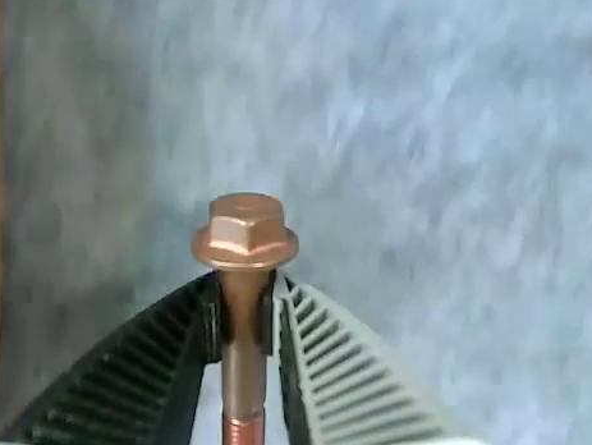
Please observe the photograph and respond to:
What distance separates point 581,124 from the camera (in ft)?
0.422

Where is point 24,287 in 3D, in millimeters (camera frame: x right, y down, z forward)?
(-70, 17, 146)

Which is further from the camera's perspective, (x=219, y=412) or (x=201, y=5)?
(x=219, y=412)

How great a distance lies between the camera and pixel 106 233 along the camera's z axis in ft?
0.458

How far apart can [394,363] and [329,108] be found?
57mm

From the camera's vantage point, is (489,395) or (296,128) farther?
(489,395)

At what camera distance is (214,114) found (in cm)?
12.6

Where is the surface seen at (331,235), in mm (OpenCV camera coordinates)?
(9, 3, 140)

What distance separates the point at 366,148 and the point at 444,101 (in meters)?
0.019

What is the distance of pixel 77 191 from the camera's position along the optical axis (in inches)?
5.29

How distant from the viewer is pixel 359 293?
0.147m

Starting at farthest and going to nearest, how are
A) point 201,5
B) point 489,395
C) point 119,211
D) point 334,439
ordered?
point 489,395, point 119,211, point 201,5, point 334,439

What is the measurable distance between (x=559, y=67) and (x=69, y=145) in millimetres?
108

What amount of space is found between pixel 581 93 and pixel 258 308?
0.268ft

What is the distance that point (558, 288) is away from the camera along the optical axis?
0.147 m

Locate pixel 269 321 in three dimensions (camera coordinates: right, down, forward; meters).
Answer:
(-0.006, 0.021, 0.121)

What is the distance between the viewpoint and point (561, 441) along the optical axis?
6.62 inches

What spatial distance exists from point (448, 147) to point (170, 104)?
0.062 m

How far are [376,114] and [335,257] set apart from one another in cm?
3.7

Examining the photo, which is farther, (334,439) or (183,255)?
(183,255)

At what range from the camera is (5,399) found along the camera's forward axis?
16.2cm

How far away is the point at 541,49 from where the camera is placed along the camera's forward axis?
0.121 meters

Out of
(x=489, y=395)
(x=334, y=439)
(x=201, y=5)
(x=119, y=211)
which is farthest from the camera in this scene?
(x=489, y=395)
